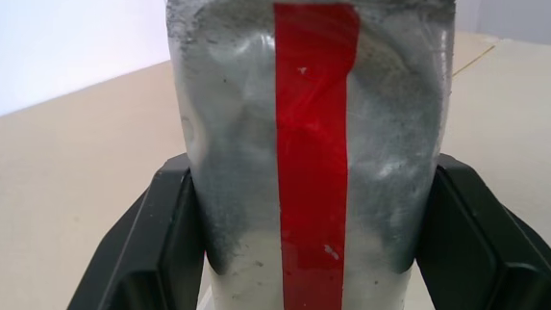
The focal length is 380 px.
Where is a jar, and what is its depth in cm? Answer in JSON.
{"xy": [312, 157], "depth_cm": 6.2}
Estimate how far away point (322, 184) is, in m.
0.064
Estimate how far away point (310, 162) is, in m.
0.062
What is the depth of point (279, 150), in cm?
6.2
